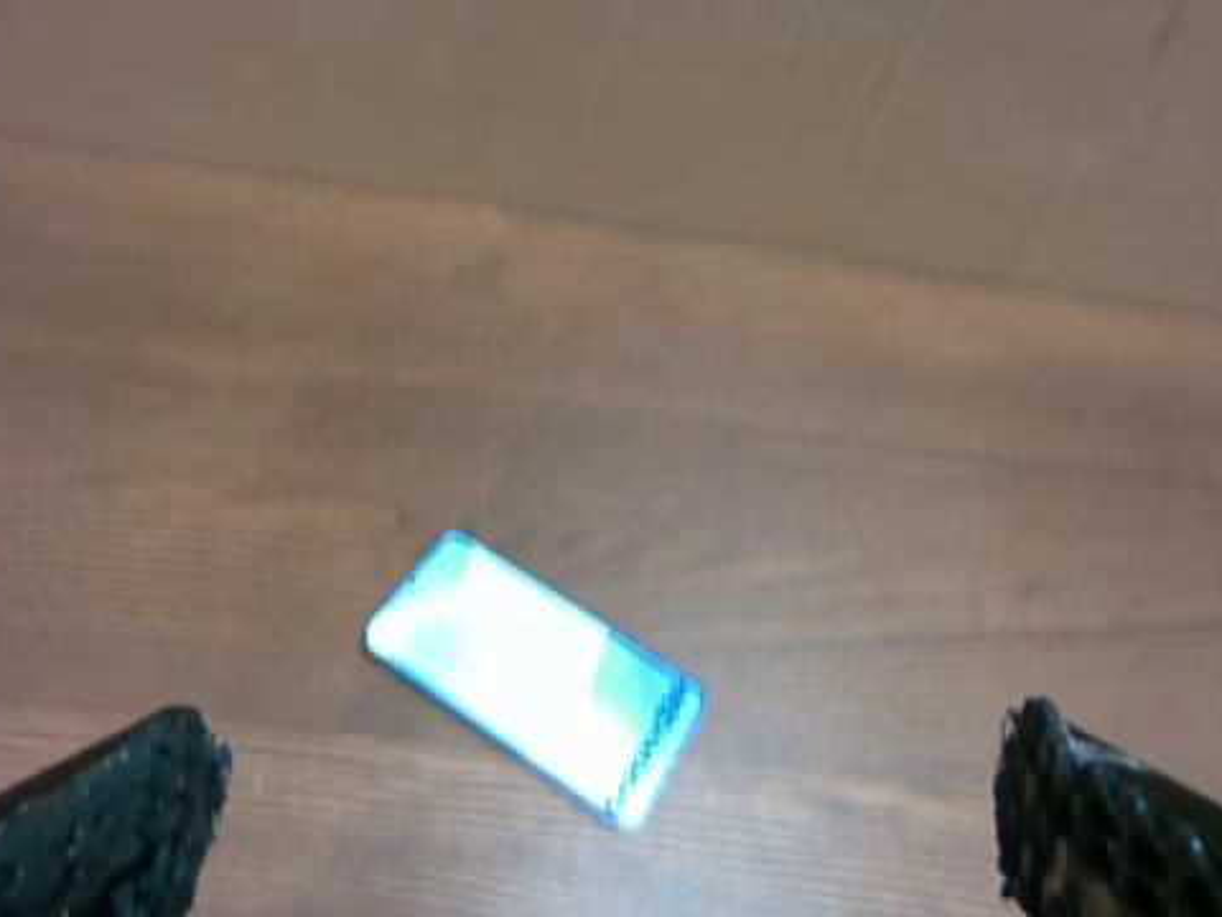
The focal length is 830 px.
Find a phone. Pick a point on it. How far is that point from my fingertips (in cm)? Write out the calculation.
Where the fingertips would meet: at (612, 753), depth ~ 9.5 cm
Phone: at (520, 661), depth ~ 40.0 cm
Forward = object depth - fingertip depth = 40.0 - 9.5 = 30.5 cm
Right of the fingertips ~ -4.8 cm
Down from the fingertips ~ 6.3 cm
Distance = sqrt(forward**2 + right**2 + down**2) = sqrt(30.5**2 + (-4.8)**2 + 6.3**2) = 31.5 cm
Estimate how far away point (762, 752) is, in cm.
40.2
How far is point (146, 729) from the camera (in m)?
0.084
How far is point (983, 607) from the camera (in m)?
0.465
